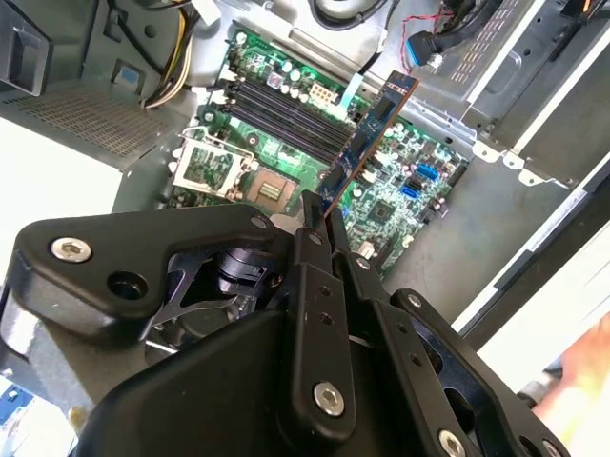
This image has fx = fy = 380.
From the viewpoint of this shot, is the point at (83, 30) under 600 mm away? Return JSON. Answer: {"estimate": true}
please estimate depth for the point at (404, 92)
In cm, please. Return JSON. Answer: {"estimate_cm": 13.4}
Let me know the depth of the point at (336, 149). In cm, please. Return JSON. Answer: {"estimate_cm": 34.8}
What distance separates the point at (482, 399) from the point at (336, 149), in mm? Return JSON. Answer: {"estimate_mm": 283}
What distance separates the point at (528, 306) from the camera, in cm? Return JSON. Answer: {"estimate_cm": 24.1}
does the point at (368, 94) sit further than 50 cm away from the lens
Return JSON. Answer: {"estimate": false}
